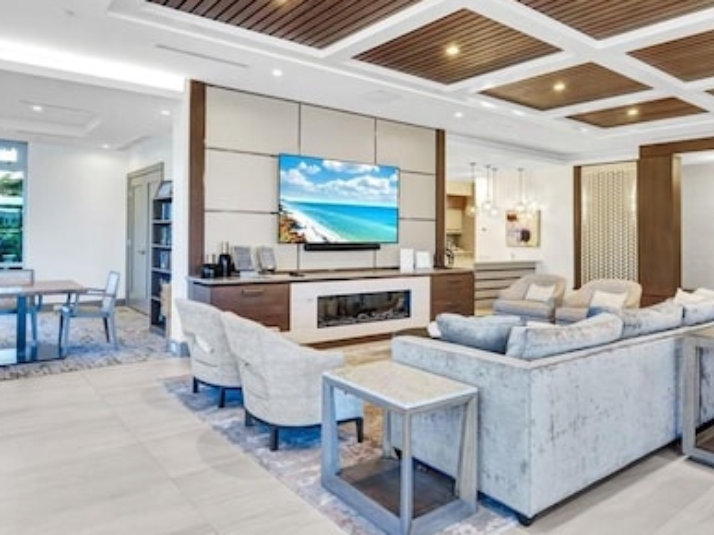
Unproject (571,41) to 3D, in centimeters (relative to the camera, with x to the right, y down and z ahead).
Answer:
(188, -199, 463)

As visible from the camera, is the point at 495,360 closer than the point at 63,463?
Yes

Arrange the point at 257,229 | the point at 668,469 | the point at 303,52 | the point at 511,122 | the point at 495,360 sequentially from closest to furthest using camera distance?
the point at 495,360, the point at 668,469, the point at 303,52, the point at 257,229, the point at 511,122

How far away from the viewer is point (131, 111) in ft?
21.8

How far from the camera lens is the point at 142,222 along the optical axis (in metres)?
9.08

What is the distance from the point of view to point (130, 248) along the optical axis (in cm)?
981

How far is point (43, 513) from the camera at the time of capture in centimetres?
273

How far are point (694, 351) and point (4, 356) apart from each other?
20.7ft

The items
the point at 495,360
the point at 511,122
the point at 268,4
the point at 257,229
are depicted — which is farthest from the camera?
the point at 511,122

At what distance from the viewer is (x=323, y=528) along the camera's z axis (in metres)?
2.60

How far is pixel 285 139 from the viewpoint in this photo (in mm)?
6468

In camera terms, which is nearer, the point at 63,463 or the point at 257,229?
the point at 63,463

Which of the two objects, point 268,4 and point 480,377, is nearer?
point 480,377

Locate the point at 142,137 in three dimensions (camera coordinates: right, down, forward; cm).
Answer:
(-344, -210, 857)

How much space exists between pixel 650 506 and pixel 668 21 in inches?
146

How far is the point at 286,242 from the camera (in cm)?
652

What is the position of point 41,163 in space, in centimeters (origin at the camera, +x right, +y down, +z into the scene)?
(-542, -181, 920)

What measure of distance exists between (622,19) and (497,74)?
1523 millimetres

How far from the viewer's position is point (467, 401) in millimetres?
2653

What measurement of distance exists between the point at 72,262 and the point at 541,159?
29.2 feet

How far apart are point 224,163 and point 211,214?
1.98 feet

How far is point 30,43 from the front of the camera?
481 centimetres

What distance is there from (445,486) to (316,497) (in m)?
0.68
